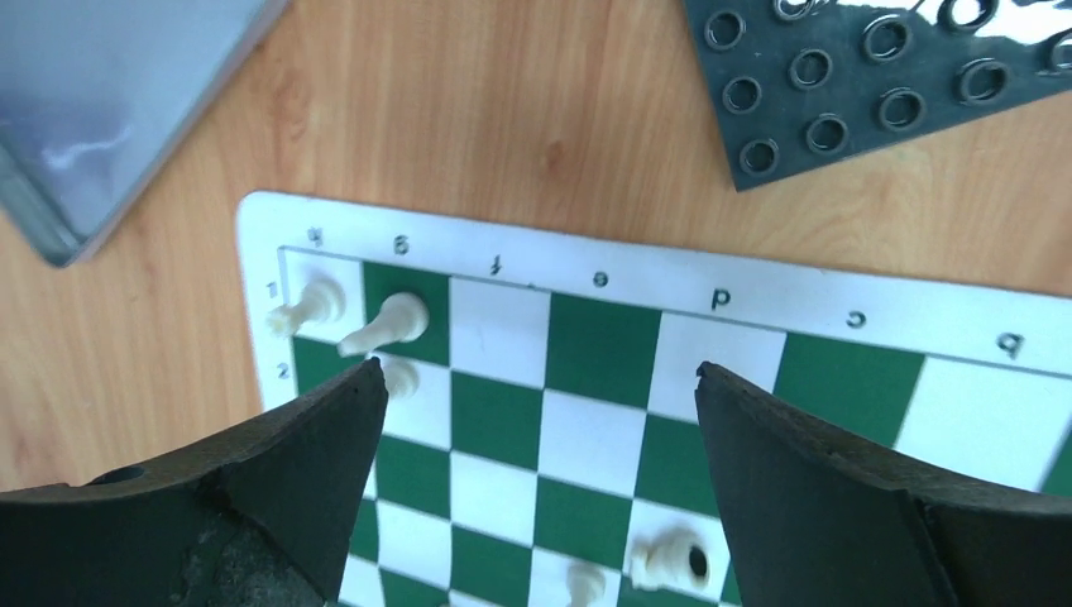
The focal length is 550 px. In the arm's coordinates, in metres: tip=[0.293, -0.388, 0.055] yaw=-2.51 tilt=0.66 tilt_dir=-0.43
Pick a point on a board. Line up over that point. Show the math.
Board: pixel (541, 464)
Where the gripper would land: (581, 328)
Error right in the image ≈ -0.014 m
Error up in the image ≈ -0.058 m
Image right, in the arm's axes = (cos(yaw), sin(yaw)) = (cos(-2.51), sin(-2.51)) = (-0.807, -0.590)
Image up, in the arm's axes = (-sin(yaw), cos(yaw)) = (0.590, -0.807)
Move = error right × image right + error up × image up = -0.014 × (-0.807, -0.590) + (-0.058) × (0.590, -0.807) = (-0.023, 0.055) m
New position = tip + move = (0.293, -0.388) + (-0.023, 0.055) = (0.270, -0.333) m
Length of the move = √((-0.023)² + 0.055²) = 0.060 m
Already lined up (within 0.02 m)? 0.060 ≥ 0.02, so no
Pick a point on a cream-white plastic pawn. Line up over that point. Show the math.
Cream-white plastic pawn: pixel (321, 300)
Where the gripper would land: (581, 328)
Error right in the image ≈ -0.100 m
Error up in the image ≈ -0.001 m
Image right, in the arm's axes = (cos(yaw), sin(yaw)) = (cos(-2.51), sin(-2.51)) = (-0.807, -0.590)
Image up, in the arm's axes = (-sin(yaw), cos(yaw)) = (0.590, -0.807)
Move = error right × image right + error up × image up = -0.100 × (-0.807, -0.590) + (-0.001) × (0.590, -0.807) = (0.080, 0.060) m
New position = tip + move = (0.293, -0.388) + (0.080, 0.060) = (0.373, -0.328) m
Length of the move = √(0.080² + 0.060²) = 0.100 m
Already lined up (within 0.02 m)? 0.100 ≥ 0.02, so no
